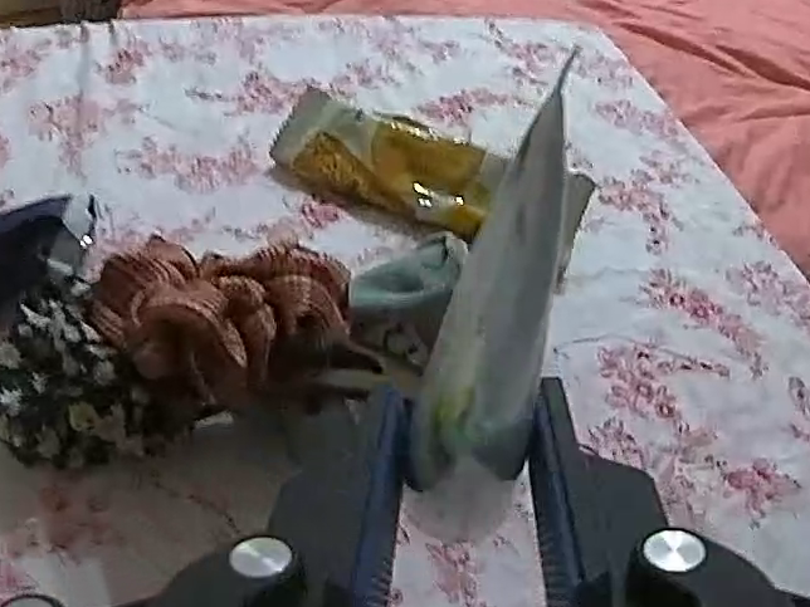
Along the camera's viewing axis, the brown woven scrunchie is 20.6 centimeters out.
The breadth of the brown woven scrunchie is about 4.4 centimeters.
